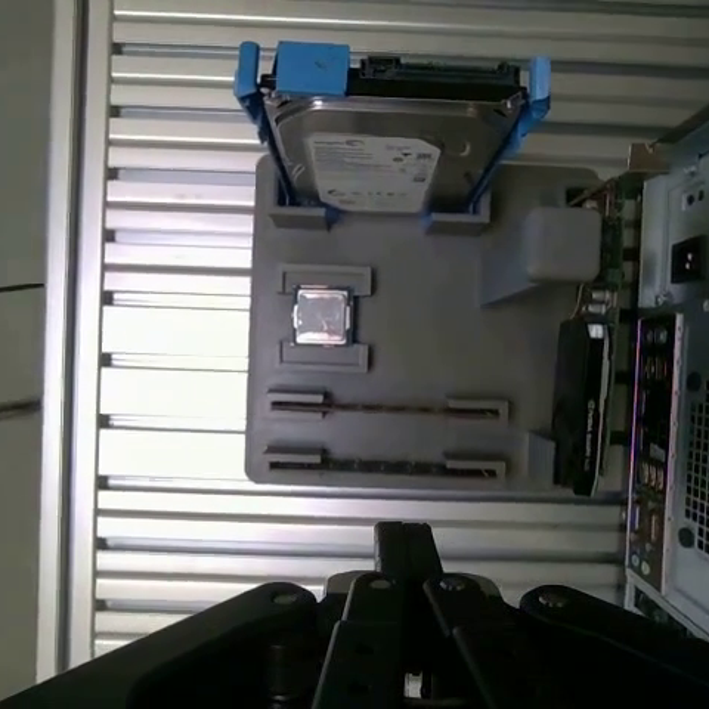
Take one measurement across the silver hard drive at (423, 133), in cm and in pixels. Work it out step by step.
Physical span ≈ 11.0 cm
Opposite edges: (254, 123), (520, 140)
Apparent span = sqrt((520 - 254)^2 + (140 - 123)^2) = 267 px
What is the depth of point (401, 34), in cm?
37.1
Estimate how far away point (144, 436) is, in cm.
37.1
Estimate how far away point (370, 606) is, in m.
0.102
